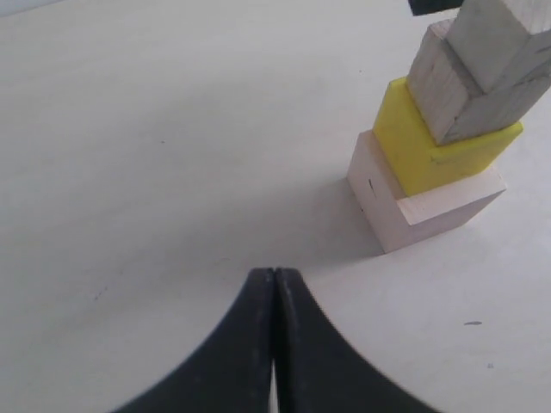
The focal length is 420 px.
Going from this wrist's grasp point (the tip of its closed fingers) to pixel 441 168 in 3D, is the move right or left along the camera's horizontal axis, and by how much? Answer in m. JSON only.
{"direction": "right", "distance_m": 0.104}

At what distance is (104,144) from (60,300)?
152mm

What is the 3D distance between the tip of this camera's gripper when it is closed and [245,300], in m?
0.03

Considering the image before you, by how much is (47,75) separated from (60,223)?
17.6 cm

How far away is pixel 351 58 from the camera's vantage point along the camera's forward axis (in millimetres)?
460

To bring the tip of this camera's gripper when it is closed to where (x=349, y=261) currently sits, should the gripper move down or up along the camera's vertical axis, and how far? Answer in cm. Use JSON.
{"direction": "down", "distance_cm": 3.2}

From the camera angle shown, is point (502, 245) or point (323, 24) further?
point (323, 24)

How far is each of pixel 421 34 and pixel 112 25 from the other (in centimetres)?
34.7

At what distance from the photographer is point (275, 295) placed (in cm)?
9.9

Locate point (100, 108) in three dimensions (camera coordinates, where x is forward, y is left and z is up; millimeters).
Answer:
(440, 179, 81)

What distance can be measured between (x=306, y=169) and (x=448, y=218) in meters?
0.14

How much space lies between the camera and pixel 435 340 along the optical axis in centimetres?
33.8

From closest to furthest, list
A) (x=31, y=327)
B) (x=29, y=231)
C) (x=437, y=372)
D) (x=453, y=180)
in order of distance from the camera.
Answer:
(x=453, y=180), (x=437, y=372), (x=31, y=327), (x=29, y=231)

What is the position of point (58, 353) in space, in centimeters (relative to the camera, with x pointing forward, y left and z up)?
(34.1, 17.1, -13.2)

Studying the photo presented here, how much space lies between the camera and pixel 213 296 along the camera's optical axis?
0.36 m

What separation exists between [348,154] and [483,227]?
135 millimetres

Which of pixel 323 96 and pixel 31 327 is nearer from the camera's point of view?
pixel 31 327

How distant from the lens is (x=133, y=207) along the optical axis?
392mm

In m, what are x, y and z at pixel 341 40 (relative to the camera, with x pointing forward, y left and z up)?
(0.471, -0.075, 0.163)

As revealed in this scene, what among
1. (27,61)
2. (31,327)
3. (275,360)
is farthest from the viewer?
(27,61)

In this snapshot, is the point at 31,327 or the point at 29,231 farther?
the point at 29,231

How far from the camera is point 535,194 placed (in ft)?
1.27

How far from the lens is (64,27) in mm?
489

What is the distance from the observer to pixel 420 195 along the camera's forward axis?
30.5 centimetres

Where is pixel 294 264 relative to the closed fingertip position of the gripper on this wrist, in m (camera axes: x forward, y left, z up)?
(0.246, -0.017, -0.035)

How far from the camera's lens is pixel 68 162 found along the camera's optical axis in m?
0.41

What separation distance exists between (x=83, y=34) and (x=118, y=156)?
16.9 cm
